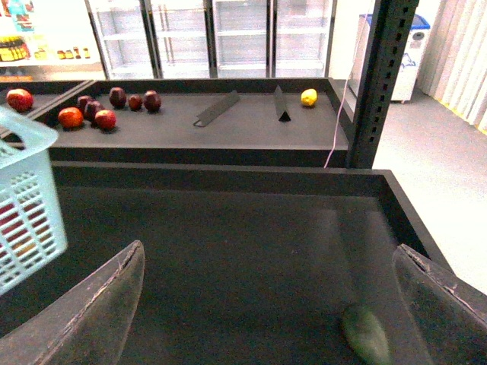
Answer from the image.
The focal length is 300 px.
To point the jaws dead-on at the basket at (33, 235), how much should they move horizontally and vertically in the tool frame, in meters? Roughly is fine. 0.28 m to the left / 0.18 m down
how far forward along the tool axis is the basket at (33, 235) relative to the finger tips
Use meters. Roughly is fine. 0.23 m
